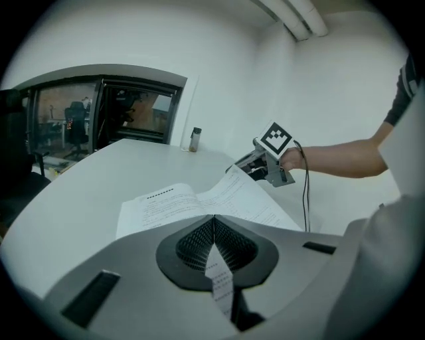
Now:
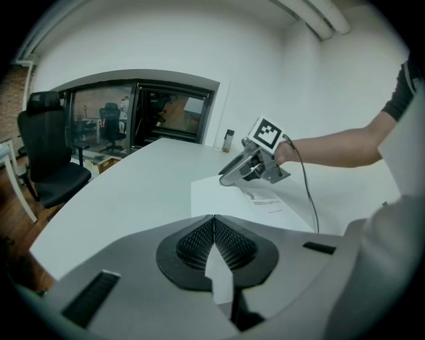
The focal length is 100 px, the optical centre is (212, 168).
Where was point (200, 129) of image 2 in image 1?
[167, 128]
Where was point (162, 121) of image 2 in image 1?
[130, 120]
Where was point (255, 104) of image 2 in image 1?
[225, 102]
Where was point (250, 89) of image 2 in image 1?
[220, 87]
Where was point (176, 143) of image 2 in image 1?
[138, 144]
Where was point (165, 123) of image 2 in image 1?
[133, 123]
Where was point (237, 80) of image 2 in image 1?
[206, 77]
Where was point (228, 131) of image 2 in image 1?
[195, 129]
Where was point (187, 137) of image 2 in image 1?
[154, 137]
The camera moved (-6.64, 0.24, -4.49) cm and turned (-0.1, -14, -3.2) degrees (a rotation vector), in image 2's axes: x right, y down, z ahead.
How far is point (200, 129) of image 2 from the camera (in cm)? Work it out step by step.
Match in image 1: (167, 128)
Lens distortion: too large to triangulate
Estimated depth ~ 109.0 cm
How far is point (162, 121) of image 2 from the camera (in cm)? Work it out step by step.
Match in image 1: (130, 120)
Lens distortion: too large to triangulate
Estimated depth ~ 146.5 cm
